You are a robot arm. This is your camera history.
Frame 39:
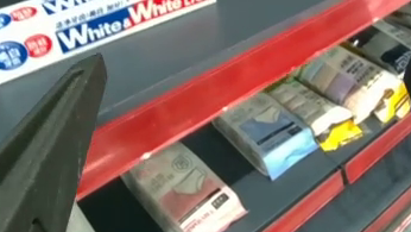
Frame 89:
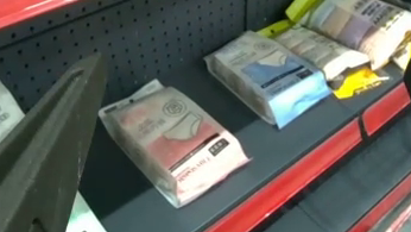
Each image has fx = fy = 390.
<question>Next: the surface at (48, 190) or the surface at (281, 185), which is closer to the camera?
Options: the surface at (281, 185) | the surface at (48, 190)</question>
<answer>the surface at (48, 190)</answer>
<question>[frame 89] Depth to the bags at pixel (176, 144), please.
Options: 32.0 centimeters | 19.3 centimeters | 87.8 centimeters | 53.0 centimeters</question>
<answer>53.0 centimeters</answer>
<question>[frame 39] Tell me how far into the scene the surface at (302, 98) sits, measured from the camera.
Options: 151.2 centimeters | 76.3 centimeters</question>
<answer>76.3 centimeters</answer>
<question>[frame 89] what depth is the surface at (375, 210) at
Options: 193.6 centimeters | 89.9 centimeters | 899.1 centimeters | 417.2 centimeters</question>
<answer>89.9 centimeters</answer>
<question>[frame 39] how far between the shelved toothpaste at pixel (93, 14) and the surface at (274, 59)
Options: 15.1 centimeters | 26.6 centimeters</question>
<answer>15.1 centimeters</answer>
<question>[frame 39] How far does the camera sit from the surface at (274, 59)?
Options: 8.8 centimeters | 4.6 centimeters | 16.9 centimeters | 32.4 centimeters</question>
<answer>32.4 centimeters</answer>
